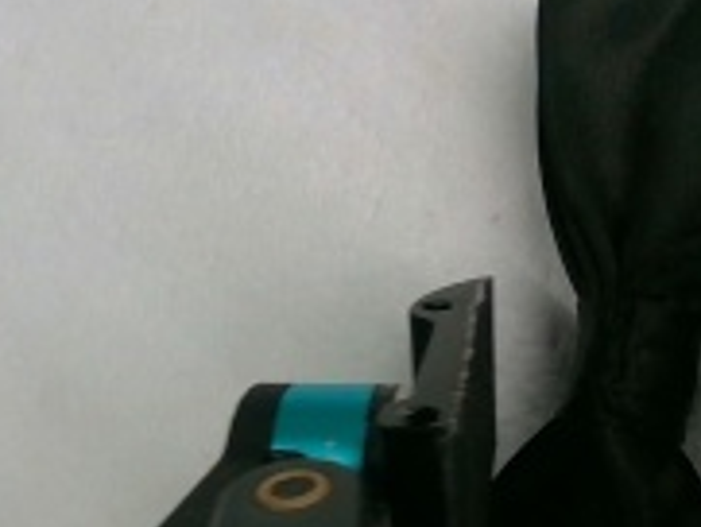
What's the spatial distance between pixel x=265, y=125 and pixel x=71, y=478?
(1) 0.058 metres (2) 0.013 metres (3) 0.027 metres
(1)

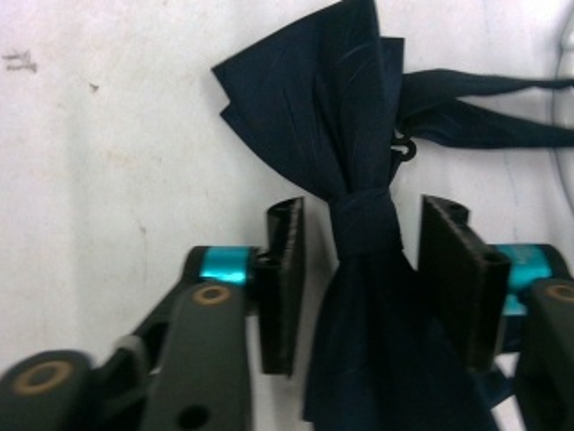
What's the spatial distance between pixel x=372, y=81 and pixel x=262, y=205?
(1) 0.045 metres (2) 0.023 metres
(1)

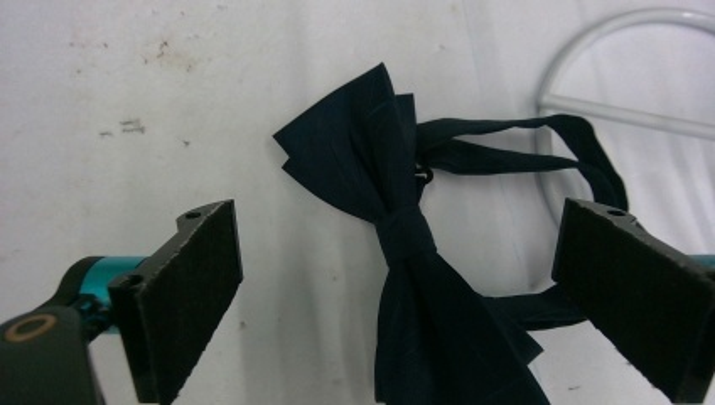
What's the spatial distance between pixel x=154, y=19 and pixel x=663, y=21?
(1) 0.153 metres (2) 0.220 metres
(2)

